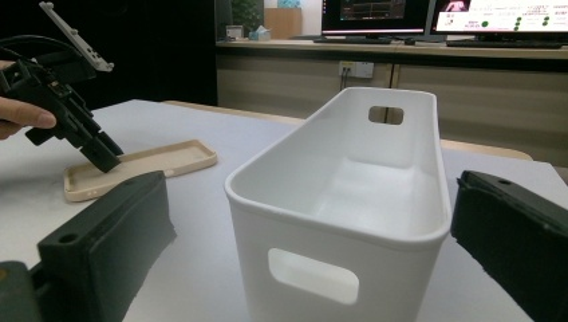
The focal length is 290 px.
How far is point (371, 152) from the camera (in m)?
0.364
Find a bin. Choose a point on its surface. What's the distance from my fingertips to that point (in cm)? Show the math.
Where the fingertips would meet: pixel (306, 177), depth ≈ 11.2 cm
Bin: pixel (374, 267), depth ≈ 11.0 cm
Forward = object depth - fingertip depth = 11.0 - 11.2 = -0.2 cm
Right of the fingertips ≈ 2.6 cm
Down from the fingertips ≈ 3.4 cm
Distance = √(forward² + right² + down²) = √((-0.2)² + 2.6² + 3.4²) = 4.3 cm
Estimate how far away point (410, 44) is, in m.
1.485
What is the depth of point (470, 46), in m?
1.360
